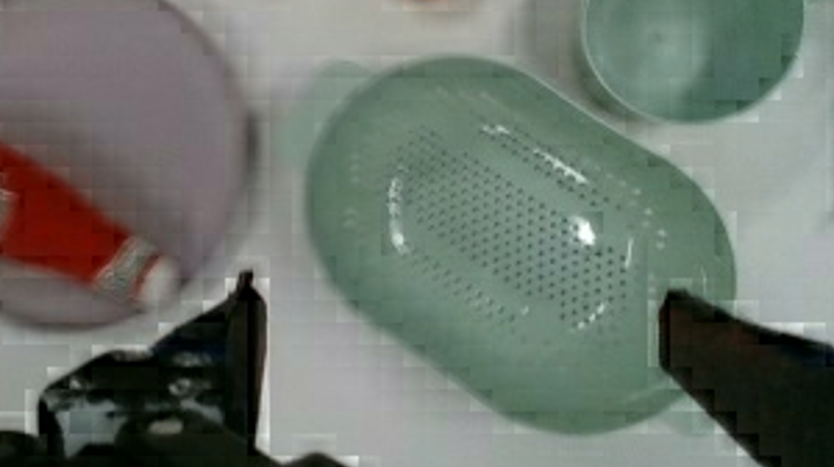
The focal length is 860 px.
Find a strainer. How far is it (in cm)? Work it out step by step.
Pixel: (510, 237)
Opposite edges: (436, 366), (591, 115)
Apparent size = sqrt((591 - 436)^2 + (366 - 115)^2) = 295 px
Physical size: about 18.4 cm
Depth = focal length * physical size / apparent size = 860 * 18.4 / 295 = 53.6 cm
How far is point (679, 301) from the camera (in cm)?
16.8
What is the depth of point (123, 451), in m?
0.103
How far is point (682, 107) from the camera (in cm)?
54.8
